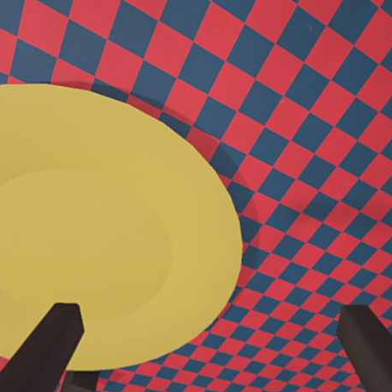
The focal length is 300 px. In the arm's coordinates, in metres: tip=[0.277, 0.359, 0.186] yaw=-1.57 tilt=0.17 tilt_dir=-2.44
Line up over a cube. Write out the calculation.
Cube: at (78, 385)
Spot straight below the gripper: (190, 192)
Error right in the image: about -0.114 m
Error up in the image: about -0.190 m
Image right, in the arm's axes = (cos(yaw), sin(yaw)) = (cos(-1.57), sin(-1.57)) = (0.001, -1.000)
Image up, in the arm's axes = (-sin(yaw), cos(yaw)) = (1.000, 0.001)
Move = error right * image right + error up * image up = -0.114 * (0.001, -1.000) + (-0.190) * (1.000, 0.001) = (-0.190, 0.114) m
Target = tip + move = (0.277, 0.359) + (-0.190, 0.114) = (0.087, 0.473) m
Distance to move = sqrt((-0.190)^2 + 0.114^2) = 0.222 m
Lined up to begin with (within 0.02 m)? 0.222 >= 0.02, so no
